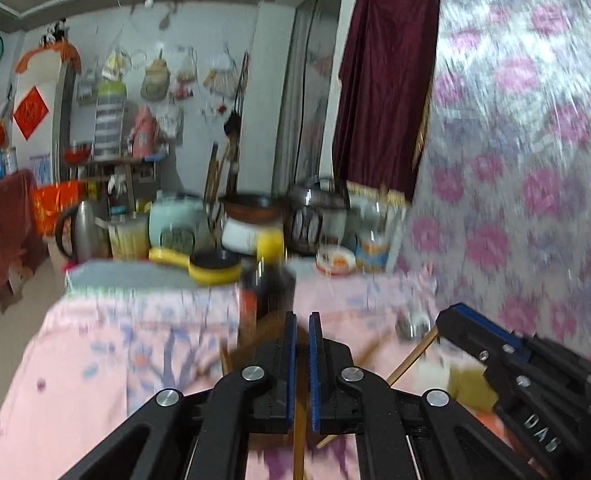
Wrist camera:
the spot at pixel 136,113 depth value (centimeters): 187
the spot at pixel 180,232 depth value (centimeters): 82
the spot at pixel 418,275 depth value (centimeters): 77
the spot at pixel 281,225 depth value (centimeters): 100
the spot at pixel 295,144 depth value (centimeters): 227
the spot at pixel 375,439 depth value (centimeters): 5
